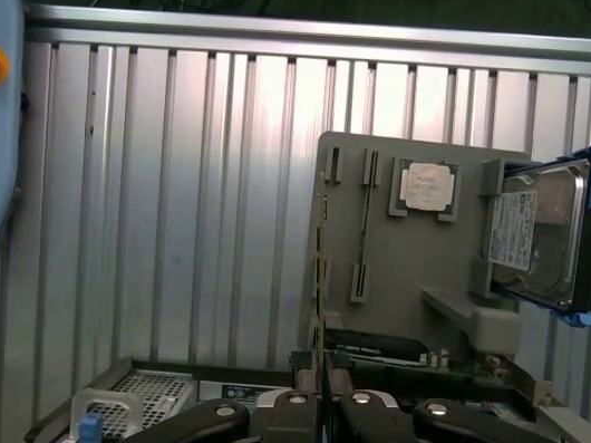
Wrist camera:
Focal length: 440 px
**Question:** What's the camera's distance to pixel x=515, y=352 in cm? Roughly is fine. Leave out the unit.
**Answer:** 29

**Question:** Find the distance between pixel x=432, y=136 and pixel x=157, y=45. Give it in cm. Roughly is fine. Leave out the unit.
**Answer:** 29

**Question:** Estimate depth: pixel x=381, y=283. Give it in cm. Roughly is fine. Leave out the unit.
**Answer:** 43

